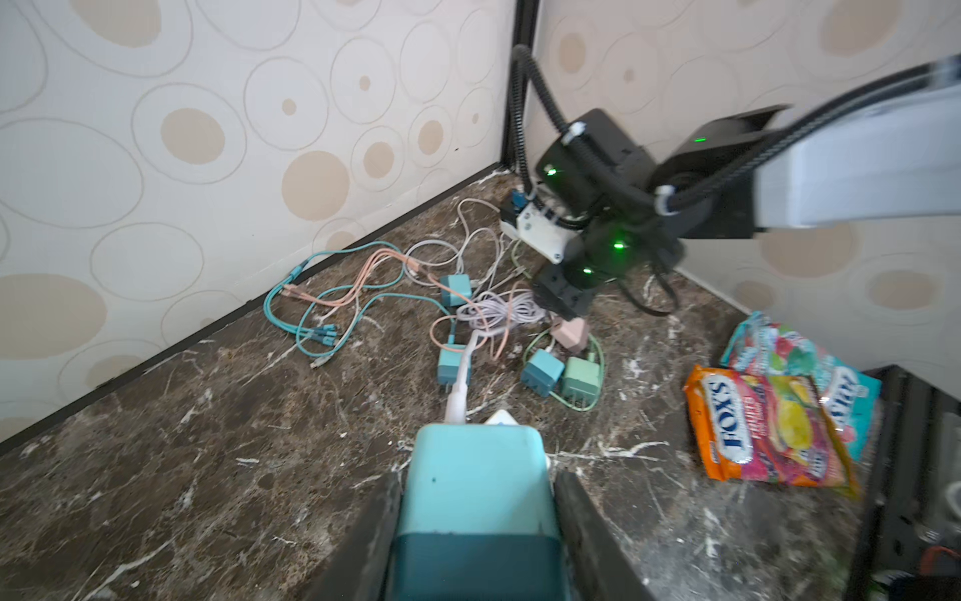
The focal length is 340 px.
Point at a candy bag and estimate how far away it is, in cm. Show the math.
Position in the image: (766, 436)
Endpoints: (765, 481), (773, 376)
Span in the image = √((773 - 765)² + (481 - 376)²) = 105 px
Physical span ≈ 11.9 cm
Depth = focal length × physical span / span in the image = 340 × 11.9 / 105 = 38.5 cm
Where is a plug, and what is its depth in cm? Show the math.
Position in the image: (542, 372)
Endpoints: (531, 387), (554, 357)
Span in the image = √((554 - 531)² + (387 - 357)²) = 38 px
Physical span ≈ 4.7 cm
Depth = focal length × physical span / span in the image = 340 × 4.7 / 38 = 42.1 cm
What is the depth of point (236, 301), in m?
0.518
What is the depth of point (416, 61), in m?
0.517
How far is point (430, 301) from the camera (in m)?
0.516
